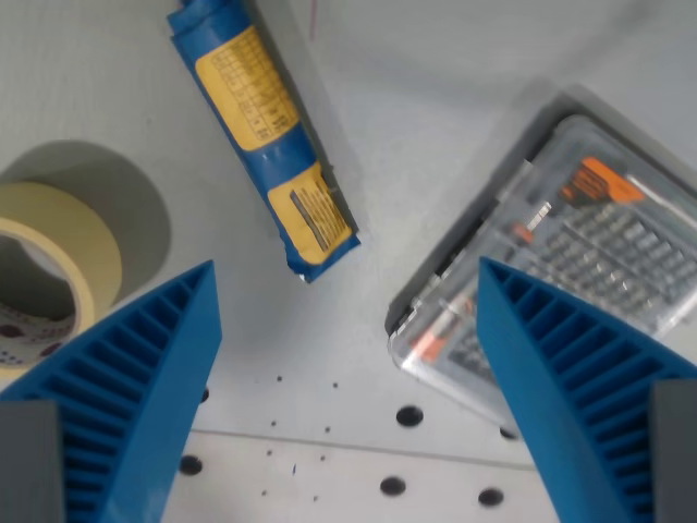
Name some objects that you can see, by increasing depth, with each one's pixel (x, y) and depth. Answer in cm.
blue and yellow packet: [218, 43], 30.4 cm
masking tape roll: [51, 221], 33.4 cm
clear plastic case: [588, 217], 35.3 cm

